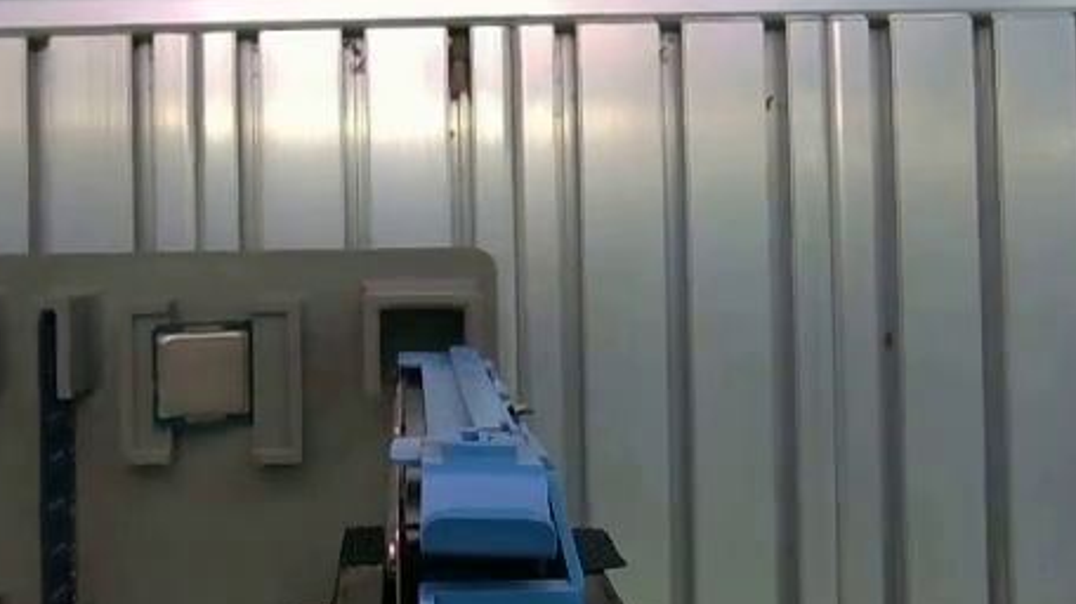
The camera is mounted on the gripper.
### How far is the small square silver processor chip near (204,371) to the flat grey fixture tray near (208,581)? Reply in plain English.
The distance is about 7.9 centimetres.

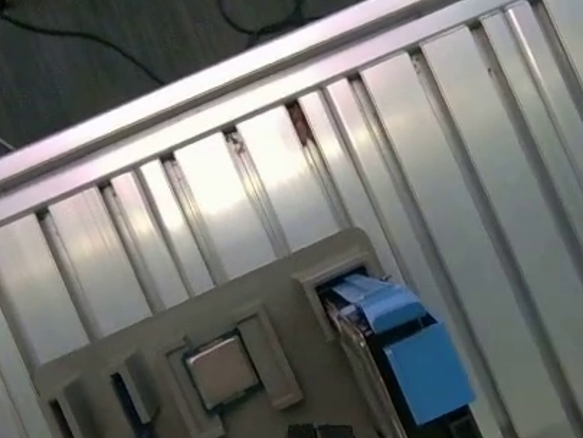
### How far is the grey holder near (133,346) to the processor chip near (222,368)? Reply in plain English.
The distance is about 5.3 centimetres.

